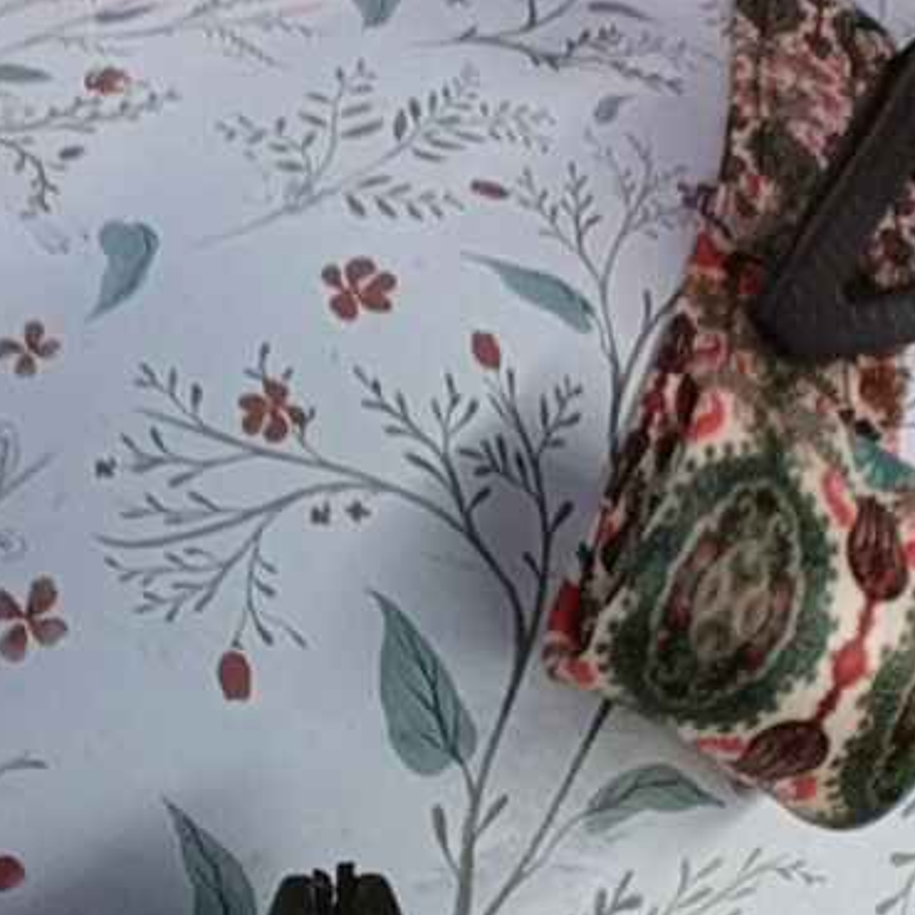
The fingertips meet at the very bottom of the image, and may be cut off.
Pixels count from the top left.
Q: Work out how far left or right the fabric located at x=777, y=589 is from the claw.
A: right: 5.5 centimeters
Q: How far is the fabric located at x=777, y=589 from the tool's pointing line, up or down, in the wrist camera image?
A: up: 3.4 centimeters
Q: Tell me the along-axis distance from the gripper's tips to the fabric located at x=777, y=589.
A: 1.8 centimeters
